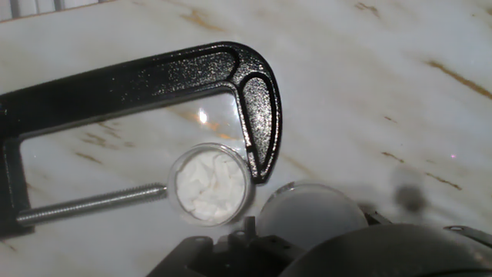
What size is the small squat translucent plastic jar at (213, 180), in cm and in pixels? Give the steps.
Actual size ~ 6.6 cm
Opposite edges: (180, 214), (239, 155)
Size in the image = sqrt((239 - 180)**2 + (214 - 155)**2) = 83 px
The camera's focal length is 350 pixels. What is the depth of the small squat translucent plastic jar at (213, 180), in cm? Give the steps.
Depth = focal length * actual size / size in the image = 350 * 6.6 / 83 = 27.8 cm
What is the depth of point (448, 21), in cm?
33.7
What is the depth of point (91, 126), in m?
0.34
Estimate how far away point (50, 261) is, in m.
0.34
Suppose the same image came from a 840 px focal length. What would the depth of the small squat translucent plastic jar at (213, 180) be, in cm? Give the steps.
Depth = focal length * actual size / size in the image = 840 * 6.6 / 83 = 66.8 cm
